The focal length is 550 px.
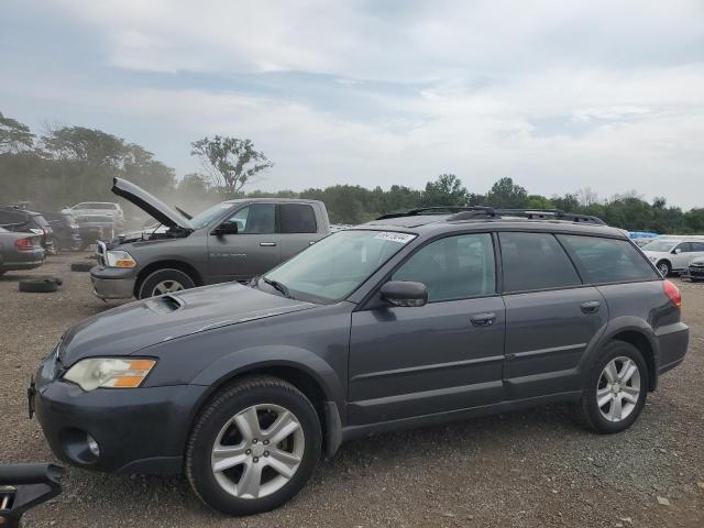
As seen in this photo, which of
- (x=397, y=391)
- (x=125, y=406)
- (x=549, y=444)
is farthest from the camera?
(x=549, y=444)

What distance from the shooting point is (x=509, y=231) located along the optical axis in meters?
3.82

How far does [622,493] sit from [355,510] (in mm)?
1557

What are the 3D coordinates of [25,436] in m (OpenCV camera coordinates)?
(-2.17, 1.15, 3.64)

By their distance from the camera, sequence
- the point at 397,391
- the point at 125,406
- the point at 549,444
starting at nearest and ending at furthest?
1. the point at 125,406
2. the point at 397,391
3. the point at 549,444

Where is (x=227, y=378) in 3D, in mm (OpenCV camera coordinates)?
(-622, 572, 2723)

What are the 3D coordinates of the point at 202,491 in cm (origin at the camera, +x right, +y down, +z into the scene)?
(-73, 111, 267)

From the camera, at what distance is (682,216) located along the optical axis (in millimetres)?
58375

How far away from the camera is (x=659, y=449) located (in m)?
3.76

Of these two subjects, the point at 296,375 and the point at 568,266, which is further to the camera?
the point at 568,266

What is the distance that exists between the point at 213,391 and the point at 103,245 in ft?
18.5

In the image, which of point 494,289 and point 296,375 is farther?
point 494,289

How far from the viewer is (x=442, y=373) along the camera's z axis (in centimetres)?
329

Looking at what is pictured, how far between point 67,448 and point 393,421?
5.58 ft

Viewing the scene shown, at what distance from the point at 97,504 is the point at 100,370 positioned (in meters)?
0.76

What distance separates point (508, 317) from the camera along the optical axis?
350 cm

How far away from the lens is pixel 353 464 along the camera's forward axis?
3.41 meters

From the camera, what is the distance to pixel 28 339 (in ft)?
20.9

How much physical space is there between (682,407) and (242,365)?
3.87 meters

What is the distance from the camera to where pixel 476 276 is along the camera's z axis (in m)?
3.60

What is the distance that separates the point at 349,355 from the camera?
3.03 metres

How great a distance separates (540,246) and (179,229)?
532 cm

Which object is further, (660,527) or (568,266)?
(568,266)
